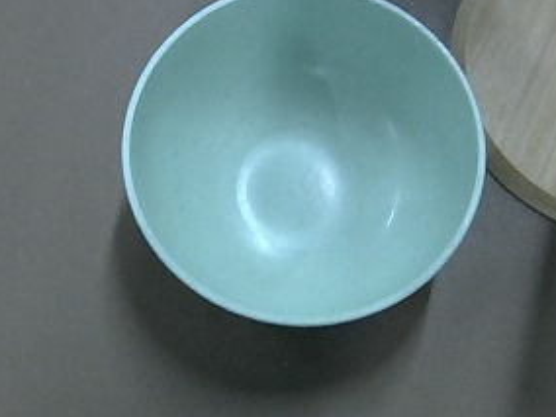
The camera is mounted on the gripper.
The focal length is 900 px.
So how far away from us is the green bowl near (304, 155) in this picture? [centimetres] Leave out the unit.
38
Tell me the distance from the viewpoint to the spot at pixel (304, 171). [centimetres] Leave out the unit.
38
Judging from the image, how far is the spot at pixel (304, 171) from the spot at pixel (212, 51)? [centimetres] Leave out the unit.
6
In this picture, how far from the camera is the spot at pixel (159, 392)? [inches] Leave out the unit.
14
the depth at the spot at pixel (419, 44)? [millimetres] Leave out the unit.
349
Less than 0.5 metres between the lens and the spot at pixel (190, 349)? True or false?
True.
